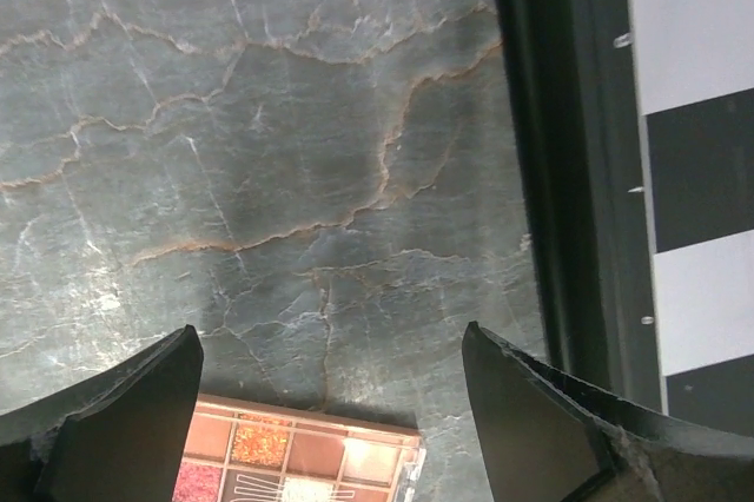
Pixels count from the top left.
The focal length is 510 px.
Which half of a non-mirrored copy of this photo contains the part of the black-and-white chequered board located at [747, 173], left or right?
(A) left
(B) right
(B)
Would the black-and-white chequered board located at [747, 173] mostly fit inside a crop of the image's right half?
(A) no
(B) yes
(B)
